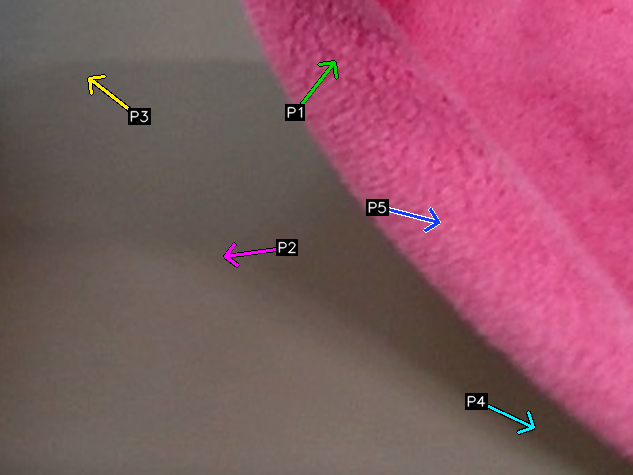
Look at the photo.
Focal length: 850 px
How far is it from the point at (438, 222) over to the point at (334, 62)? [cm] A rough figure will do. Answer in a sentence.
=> It comes to 4 cm.
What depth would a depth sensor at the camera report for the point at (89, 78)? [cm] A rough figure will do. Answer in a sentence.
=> It's roughly 26 cm from the lens.
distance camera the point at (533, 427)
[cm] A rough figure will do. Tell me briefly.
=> Approximately 20 cm.
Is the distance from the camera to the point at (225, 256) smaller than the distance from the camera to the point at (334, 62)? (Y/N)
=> N.
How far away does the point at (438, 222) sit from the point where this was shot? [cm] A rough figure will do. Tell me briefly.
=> 16 cm from the camera.
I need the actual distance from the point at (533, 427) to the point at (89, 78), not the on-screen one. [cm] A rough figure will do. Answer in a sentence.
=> They're about 16 cm apart.
